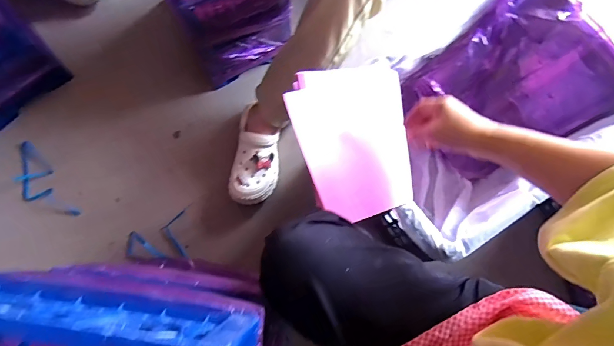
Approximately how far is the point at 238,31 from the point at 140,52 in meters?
0.41

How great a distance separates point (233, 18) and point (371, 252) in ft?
1.82

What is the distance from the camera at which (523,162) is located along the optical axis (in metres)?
0.38

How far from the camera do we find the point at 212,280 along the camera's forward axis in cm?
53.2

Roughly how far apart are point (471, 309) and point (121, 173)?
826 millimetres

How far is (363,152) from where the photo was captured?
0.59 m

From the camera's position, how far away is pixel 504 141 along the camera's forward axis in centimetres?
38.4

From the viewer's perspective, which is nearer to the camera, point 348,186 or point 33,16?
point 348,186

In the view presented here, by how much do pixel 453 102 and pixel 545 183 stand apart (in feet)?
0.48

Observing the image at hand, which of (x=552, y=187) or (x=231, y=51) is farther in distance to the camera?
(x=231, y=51)

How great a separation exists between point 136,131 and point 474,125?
0.83 m

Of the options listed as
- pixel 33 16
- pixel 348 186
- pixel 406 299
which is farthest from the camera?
pixel 33 16

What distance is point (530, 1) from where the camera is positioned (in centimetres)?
64.2

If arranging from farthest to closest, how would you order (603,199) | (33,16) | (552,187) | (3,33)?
(33,16), (3,33), (552,187), (603,199)

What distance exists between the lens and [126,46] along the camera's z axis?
100.3 centimetres

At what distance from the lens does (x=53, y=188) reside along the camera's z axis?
84.8cm

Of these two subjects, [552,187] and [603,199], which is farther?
[552,187]

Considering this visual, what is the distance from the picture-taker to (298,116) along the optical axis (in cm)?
57.5

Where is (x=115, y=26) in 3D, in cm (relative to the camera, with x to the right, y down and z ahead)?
(-54.1, -41.5, 100.0)

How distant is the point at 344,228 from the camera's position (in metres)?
0.46

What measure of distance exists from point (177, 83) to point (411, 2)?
0.71 metres

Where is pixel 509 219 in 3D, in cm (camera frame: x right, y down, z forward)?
(32.1, 7.4, 56.0)

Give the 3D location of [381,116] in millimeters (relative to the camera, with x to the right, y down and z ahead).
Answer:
(130, -98, 615)
